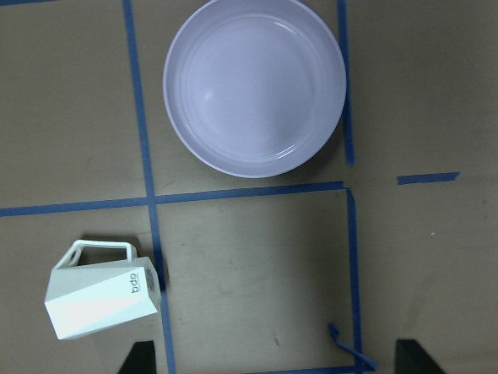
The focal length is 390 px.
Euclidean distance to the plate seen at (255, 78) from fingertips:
35cm
